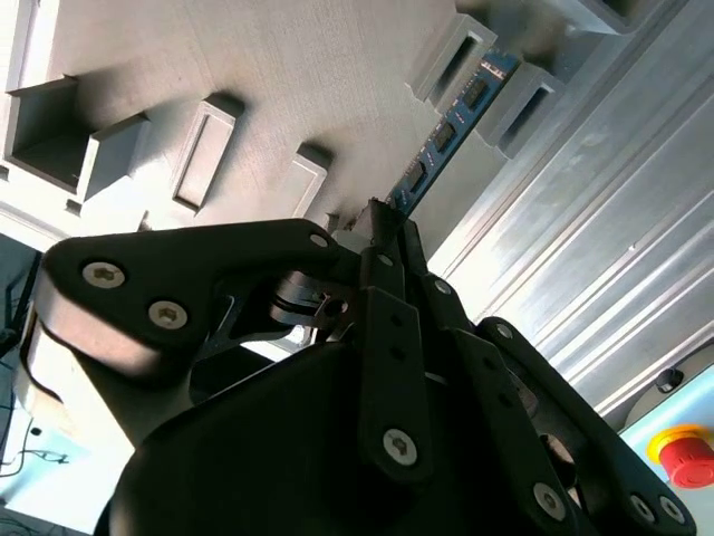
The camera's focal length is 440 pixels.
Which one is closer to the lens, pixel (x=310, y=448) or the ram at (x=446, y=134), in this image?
Pixel (x=310, y=448).
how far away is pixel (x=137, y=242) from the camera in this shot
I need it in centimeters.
8.7 cm.
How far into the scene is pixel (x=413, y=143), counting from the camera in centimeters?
21.0 cm.
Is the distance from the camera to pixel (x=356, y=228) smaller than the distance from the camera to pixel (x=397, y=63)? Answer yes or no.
Yes.
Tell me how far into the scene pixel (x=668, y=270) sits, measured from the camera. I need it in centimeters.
24.6 cm.
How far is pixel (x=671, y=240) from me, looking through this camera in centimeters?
23.6 cm.
